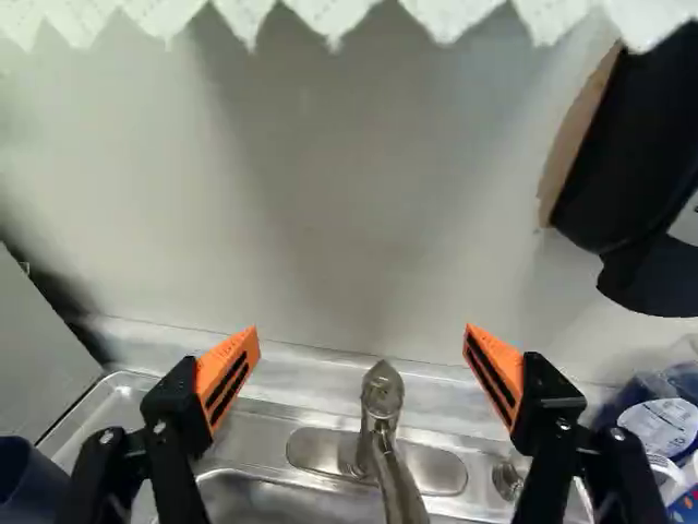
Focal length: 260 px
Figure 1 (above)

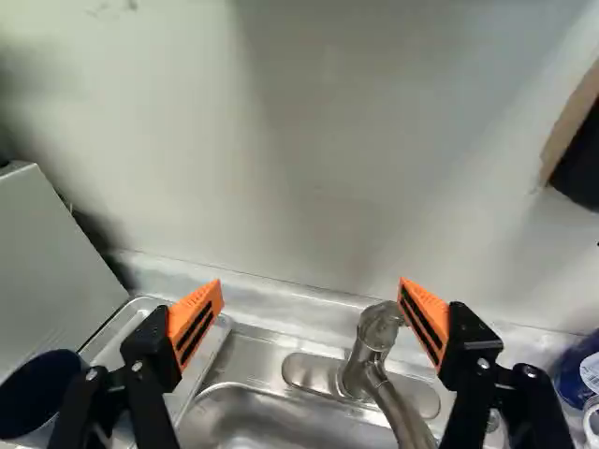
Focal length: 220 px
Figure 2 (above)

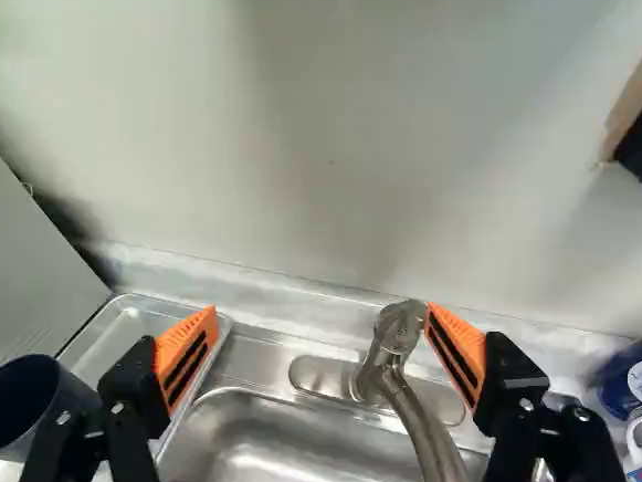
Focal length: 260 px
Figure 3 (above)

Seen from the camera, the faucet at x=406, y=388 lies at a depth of 25.3 cm.
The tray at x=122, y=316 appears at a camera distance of 47.7 cm.
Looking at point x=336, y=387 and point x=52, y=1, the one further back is point x=336, y=387.
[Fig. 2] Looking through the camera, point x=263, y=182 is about 31.6 cm away.
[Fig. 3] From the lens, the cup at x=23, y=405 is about 26.3 cm away.
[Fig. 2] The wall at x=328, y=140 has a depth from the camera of 26.2 cm.
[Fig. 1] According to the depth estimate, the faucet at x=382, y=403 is 27.3 cm from the camera.
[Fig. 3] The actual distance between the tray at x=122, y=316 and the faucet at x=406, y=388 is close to 50.2 cm.
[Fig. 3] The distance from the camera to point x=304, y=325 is 46.7 cm.
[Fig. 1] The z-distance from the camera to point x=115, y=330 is 45.6 cm.
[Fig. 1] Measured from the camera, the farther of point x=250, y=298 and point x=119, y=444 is point x=250, y=298.
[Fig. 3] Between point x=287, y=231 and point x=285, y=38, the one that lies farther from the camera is point x=287, y=231.
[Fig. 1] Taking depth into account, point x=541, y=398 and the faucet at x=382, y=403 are 19.4 cm apart.
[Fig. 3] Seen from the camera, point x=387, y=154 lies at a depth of 27.3 cm.
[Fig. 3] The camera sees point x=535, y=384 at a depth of 10.1 cm.
